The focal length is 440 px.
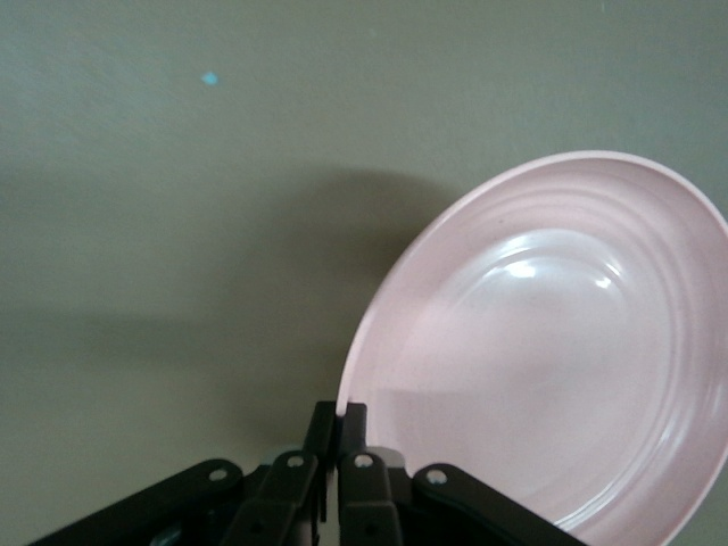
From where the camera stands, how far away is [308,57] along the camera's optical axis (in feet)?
0.804

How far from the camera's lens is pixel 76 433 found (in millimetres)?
276

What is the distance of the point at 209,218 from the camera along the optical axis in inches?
10.16

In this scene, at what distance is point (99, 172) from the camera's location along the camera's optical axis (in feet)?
0.798

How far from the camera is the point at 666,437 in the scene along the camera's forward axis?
0.204 meters

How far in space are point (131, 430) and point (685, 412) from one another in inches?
12.24

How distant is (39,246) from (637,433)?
329 mm

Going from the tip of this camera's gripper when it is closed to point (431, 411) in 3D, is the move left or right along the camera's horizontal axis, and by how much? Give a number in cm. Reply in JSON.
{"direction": "right", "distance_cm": 3.6}

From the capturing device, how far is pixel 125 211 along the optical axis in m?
0.250

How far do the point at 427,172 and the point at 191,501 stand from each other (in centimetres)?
22.0

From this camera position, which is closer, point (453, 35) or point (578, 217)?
point (578, 217)

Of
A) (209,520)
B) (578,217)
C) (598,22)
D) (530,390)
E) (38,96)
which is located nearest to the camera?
(209,520)

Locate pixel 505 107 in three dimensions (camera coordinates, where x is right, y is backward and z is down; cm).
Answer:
(8.4, -26.8, -10.4)

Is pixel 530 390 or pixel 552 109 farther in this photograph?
pixel 552 109

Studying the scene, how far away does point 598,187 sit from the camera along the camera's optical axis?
0.155m

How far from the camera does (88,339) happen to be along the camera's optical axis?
26.4 cm

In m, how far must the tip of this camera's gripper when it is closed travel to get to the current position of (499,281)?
0.087

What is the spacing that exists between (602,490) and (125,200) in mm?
291

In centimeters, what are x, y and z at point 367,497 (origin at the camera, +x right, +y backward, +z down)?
(0.0, -9.9, 4.9)

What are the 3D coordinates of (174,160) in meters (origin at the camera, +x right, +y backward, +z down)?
(-0.109, -0.248, -0.066)

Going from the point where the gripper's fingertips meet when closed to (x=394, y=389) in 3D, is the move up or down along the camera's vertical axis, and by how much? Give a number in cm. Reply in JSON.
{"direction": "up", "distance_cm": 1.9}

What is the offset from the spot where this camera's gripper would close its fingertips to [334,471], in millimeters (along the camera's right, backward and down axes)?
(0, 20, 1)

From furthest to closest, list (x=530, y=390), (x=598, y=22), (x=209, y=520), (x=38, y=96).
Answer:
(x=598, y=22), (x=38, y=96), (x=530, y=390), (x=209, y=520)

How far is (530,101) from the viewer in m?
0.269

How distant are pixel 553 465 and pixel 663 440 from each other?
0.054m

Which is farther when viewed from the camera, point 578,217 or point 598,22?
point 598,22

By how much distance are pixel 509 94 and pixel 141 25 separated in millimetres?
209
